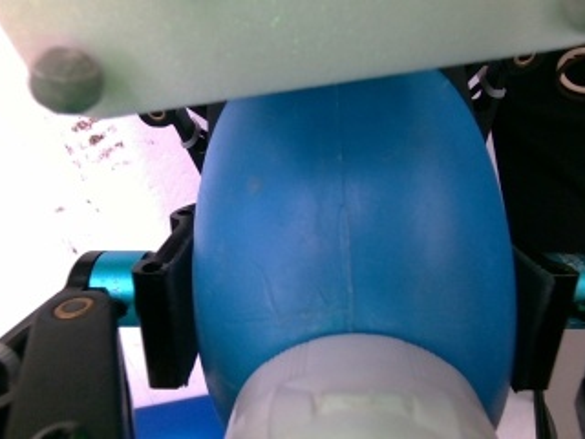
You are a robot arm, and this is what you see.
> How far does the camera sit from the bulb located at <351, 238>? Tell me briefly.
6.7 cm, roughly.
> how far is the bulb located at <351, 238> from the surface at <110, 216> in real life
Tell me briefly.
Roughly 25.1 cm.
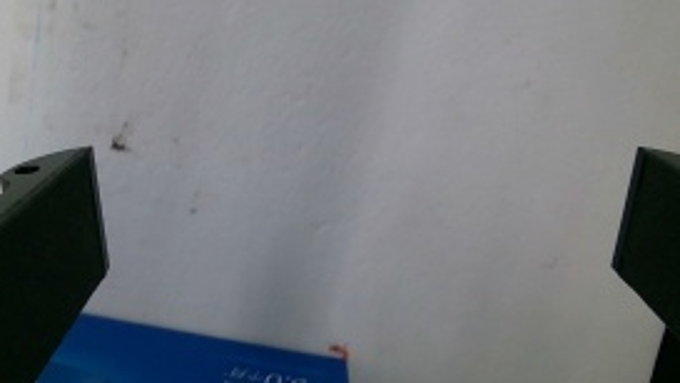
> How far does the camera sit from the surface at <589, 115>? Tell me briefly.
23.9 cm, roughly.
> how far is the surface at <529, 332> from the surface at <589, 115> in real life
Tell me briefly.
Roughly 10.2 cm.
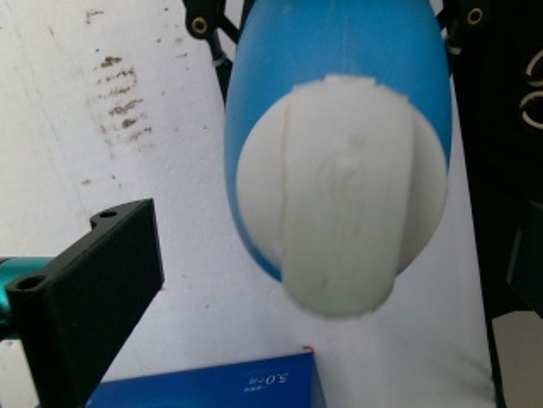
> How far does the camera sit from the surface at <469, 116>? Tell me briefly.
34.6 cm, roughly.
> how far is the surface at <112, 266> from the surface at <151, 362> in real life
Tell me briefly.
Roughly 28.9 cm.
